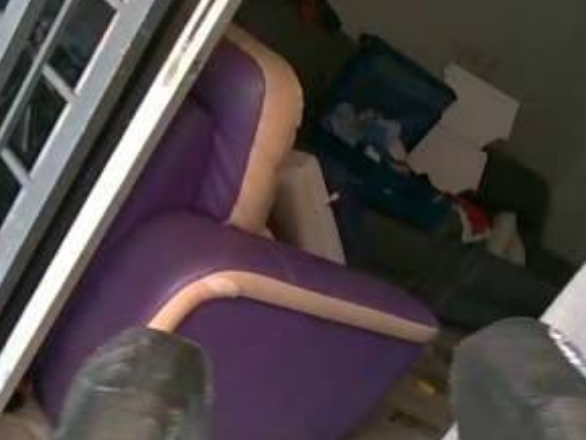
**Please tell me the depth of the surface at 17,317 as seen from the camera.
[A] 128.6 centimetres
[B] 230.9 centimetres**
[A] 128.6 centimetres

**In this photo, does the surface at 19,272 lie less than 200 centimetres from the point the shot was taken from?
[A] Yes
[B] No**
[A] Yes

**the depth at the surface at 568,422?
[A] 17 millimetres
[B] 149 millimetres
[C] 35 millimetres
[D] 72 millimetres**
[D] 72 millimetres

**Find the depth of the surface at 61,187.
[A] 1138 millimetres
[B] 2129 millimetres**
[A] 1138 millimetres

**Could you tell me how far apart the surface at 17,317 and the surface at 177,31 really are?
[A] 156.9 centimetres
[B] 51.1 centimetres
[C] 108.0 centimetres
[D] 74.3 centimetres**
[B] 51.1 centimetres

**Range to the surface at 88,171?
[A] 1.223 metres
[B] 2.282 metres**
[A] 1.223 metres

